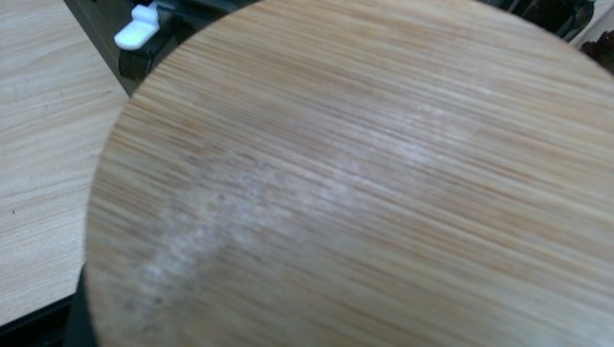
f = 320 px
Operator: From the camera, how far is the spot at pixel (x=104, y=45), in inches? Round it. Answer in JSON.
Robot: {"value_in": 7}
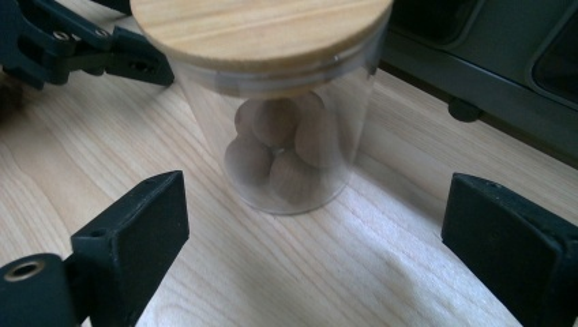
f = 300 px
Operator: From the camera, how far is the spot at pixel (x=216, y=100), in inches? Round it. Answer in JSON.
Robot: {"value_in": 3}
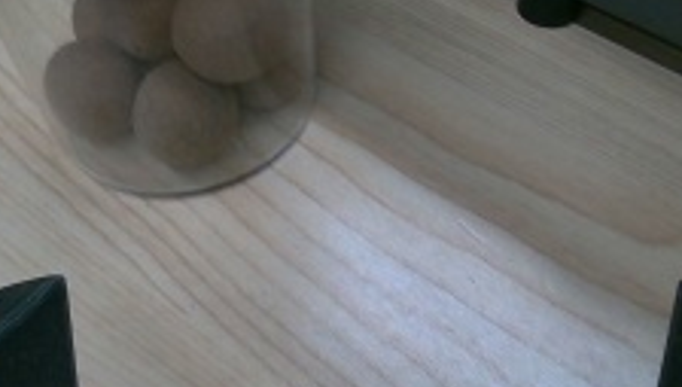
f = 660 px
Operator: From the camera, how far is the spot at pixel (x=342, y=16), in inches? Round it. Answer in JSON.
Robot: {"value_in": 7}
